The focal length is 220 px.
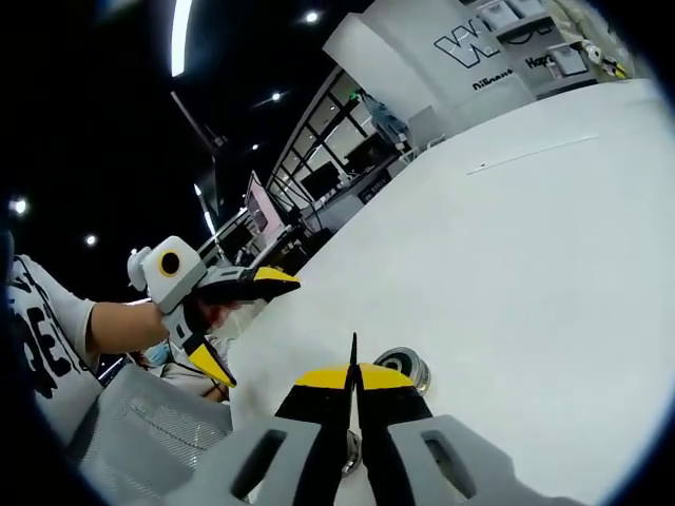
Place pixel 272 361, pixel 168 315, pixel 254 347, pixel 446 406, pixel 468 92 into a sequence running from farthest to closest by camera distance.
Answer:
pixel 468 92 > pixel 254 347 > pixel 272 361 > pixel 168 315 > pixel 446 406

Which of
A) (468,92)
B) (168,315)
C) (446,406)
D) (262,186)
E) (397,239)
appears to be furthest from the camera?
(468,92)

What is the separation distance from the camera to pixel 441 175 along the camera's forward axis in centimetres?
47.7

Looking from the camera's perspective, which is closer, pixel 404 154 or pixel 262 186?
pixel 262 186

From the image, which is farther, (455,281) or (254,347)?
(254,347)

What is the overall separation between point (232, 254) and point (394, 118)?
9.725 feet

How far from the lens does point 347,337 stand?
0.766 ft

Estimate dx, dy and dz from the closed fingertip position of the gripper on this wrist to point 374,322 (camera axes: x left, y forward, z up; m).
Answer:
(-0.025, 0.100, -0.003)

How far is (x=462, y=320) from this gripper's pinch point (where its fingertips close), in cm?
8.6

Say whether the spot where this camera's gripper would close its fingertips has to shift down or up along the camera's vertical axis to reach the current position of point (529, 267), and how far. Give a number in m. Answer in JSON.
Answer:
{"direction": "up", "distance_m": 0.056}

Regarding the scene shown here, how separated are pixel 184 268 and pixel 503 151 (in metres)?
0.559

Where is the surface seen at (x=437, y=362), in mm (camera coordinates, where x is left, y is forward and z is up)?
(-62, 135, -71)

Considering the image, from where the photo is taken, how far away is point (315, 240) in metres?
2.577

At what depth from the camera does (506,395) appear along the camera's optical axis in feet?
0.262

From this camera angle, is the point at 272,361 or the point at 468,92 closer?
the point at 272,361

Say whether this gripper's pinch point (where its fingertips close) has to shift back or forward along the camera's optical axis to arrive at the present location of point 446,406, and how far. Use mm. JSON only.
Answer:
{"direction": "back", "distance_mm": 23}

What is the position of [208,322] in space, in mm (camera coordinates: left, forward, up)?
(179, 241, -81)

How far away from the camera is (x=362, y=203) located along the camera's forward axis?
212.5 cm

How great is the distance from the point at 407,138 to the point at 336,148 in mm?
1870

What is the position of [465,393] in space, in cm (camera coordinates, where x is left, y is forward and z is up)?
(-6.9, 10.0, -7.9)

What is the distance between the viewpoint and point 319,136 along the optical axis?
3621mm

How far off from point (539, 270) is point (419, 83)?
2.387 meters

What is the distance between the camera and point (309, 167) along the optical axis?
419.6 cm

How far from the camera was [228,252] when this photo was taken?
3.172 meters

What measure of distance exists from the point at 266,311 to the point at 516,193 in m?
0.590

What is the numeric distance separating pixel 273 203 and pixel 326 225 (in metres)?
1.881

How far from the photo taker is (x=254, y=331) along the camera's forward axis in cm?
48.8
